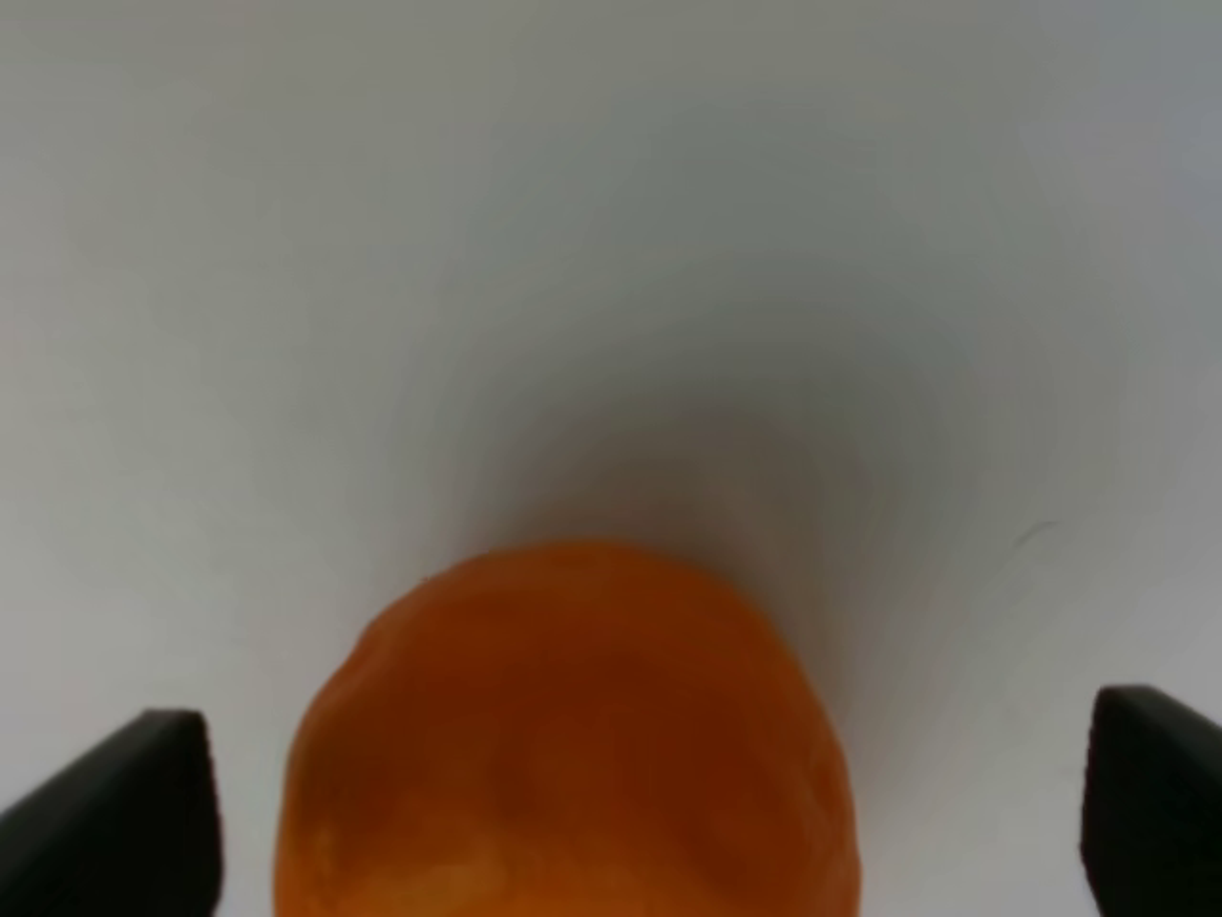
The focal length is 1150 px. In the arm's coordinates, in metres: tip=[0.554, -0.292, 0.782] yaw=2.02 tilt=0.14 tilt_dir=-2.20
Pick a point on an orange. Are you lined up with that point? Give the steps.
Orange: pixel (562, 746)
Going straight down, the gripper lands at: (652, 762)
Gap right in the picture ≈ -0.009 m
Gap up in the picture ≈ 0.003 m
Picture right, in the arm's axes = (cos(yaw), sin(yaw)) = (cos(2.02), sin(2.02)) = (-0.434, 0.901)
Picture up, in the arm's axes = (-sin(yaw), cos(yaw)) = (-0.901, -0.434)
Move = gap right × picture right + gap up × picture up = -0.009 × (-0.434, 0.901) + 0.003 × (-0.901, -0.434) = (0.001, -0.009) m
New position = tip + move = (0.554, -0.292) + (0.001, -0.009) = (0.555, -0.301) m
Length of the move = √(0.001² + (-0.009)²) = 0.009 m
Lined up (within 0.02 m)? 0.009 < 0.02, so yes
